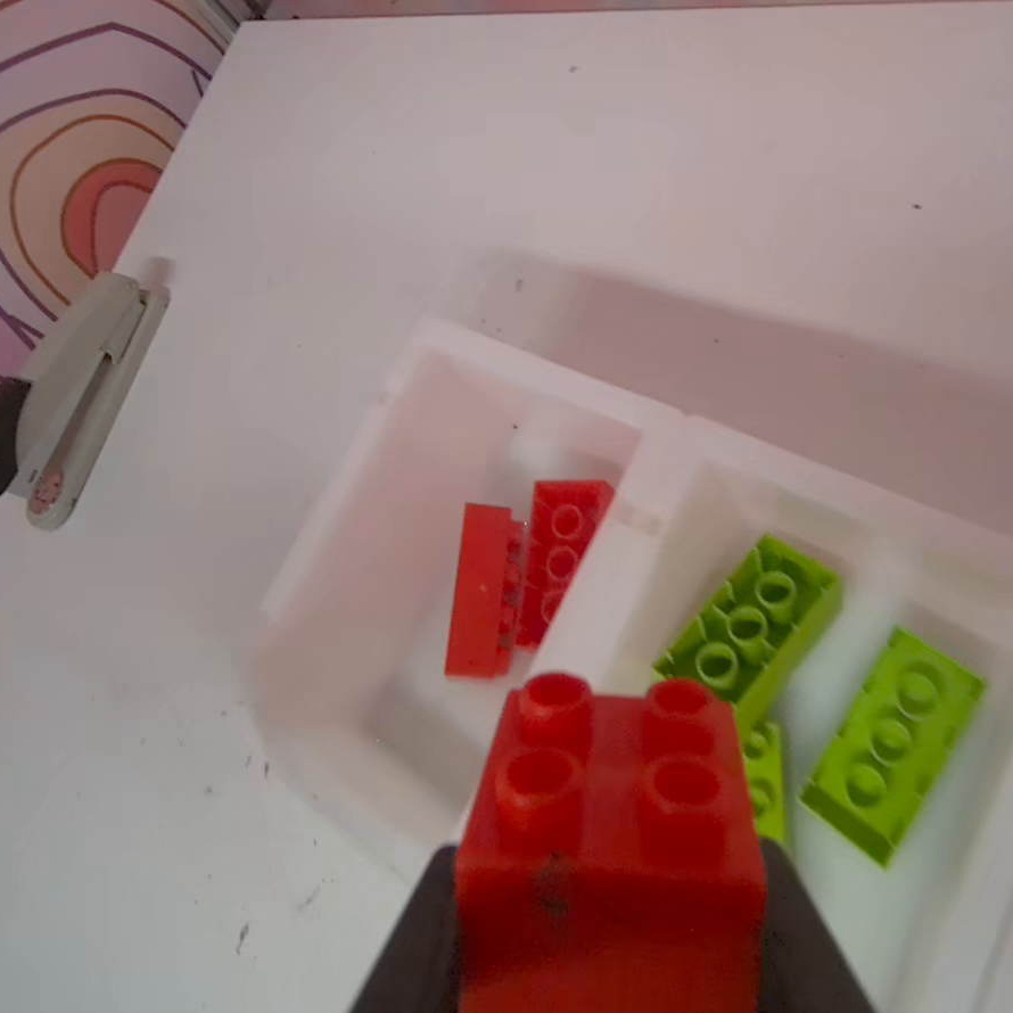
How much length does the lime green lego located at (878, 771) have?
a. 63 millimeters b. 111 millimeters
a.

